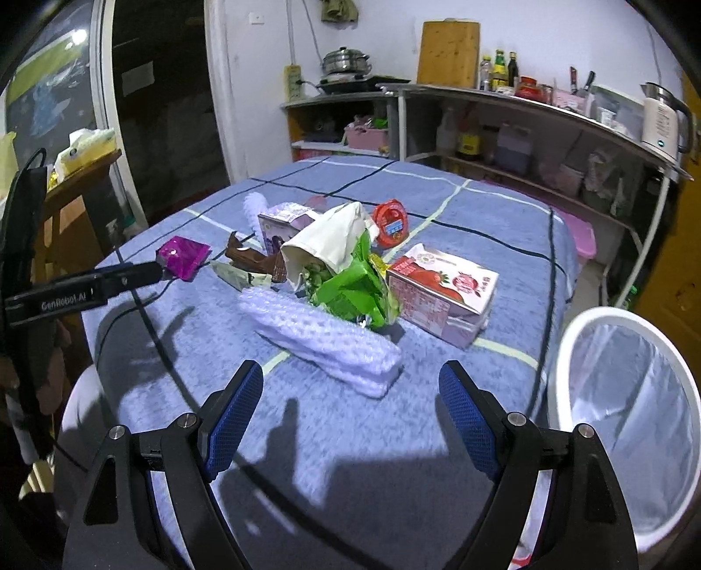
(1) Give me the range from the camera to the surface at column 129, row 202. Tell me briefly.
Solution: Looks like 93.7 cm.
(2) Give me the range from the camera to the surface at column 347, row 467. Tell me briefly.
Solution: Looks like 11.8 cm.
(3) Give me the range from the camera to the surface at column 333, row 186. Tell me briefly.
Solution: Looks like 42.6 cm.
